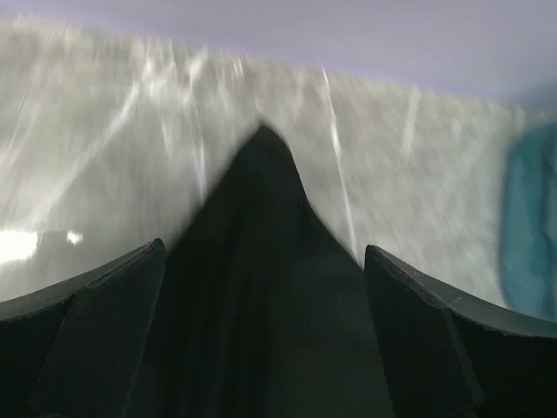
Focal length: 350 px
Prompt: Is the spot at [135, 31] nearer than 500 millimetres to the camera or not? Return a boolean.
Response: true

Prompt: Can you tell how far the spot at [456, 188] is from the camera?
Response: 293 millimetres

Prompt: How far would I have to move to get from the spot at [127, 150] to the spot at [135, 31] in a straight line?
Response: 64 millimetres

Prompt: How far apart are the spot at [70, 95] and the spot at [163, 57] in real space, point to point?
Response: 52 millimetres

Prompt: closest to cam between the spot at [70, 95] and the spot at [432, 249]?
Response: the spot at [70, 95]

Prompt: From the camera, how far is the spot at [163, 57]?
Response: 190 millimetres

